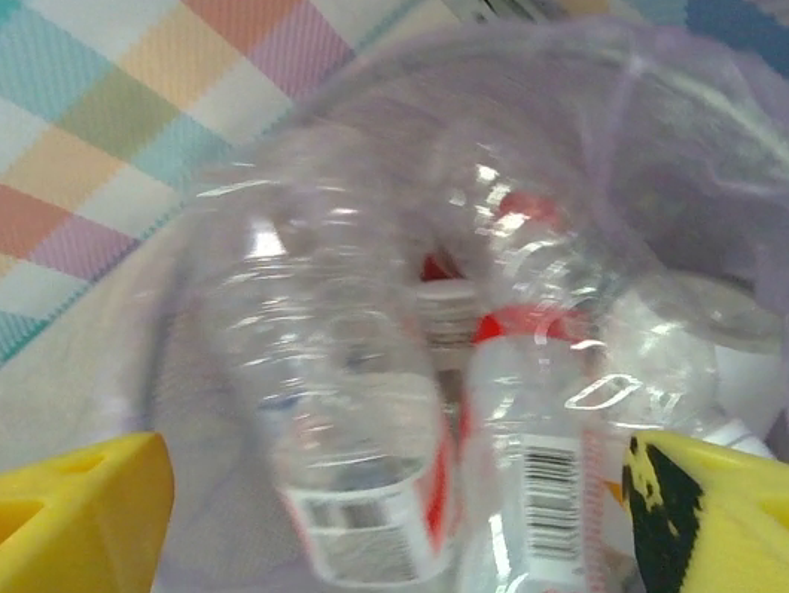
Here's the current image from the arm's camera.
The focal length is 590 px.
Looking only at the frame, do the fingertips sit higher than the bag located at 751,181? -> Nope.
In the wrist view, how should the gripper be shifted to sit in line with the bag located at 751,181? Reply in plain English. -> The lateral and vertical move bringing the gripper in line with the bag located at 751,181 is 10 centimetres to the right and 1 centimetre up.
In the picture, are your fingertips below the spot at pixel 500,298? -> Yep.
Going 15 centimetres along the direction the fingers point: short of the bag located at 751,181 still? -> nope
